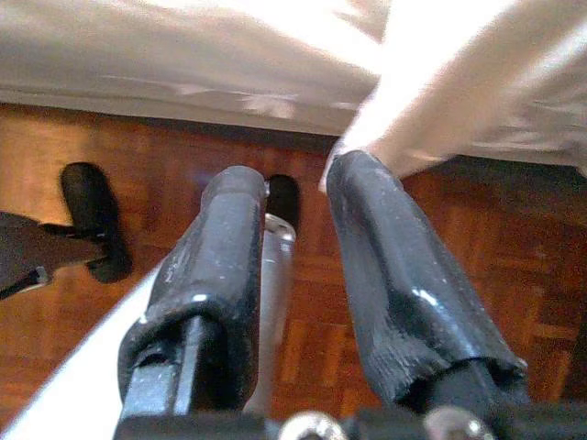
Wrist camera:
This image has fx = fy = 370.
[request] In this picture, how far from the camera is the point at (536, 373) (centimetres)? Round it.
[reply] 75
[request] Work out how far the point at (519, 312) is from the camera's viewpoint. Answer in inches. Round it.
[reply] 29
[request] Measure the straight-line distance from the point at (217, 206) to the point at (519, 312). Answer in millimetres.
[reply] 821
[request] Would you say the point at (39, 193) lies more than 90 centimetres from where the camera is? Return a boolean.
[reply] false
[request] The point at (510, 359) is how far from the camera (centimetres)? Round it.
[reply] 6
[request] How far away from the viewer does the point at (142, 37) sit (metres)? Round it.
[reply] 0.21
